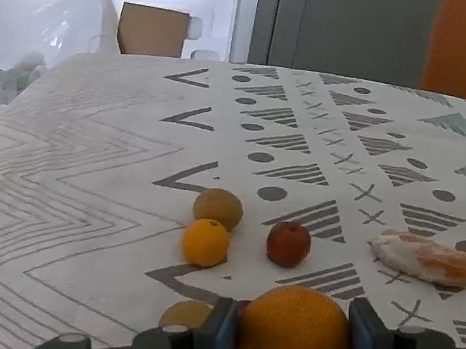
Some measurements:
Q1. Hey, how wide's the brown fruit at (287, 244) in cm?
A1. 2.4

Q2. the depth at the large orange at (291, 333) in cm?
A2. 13.3

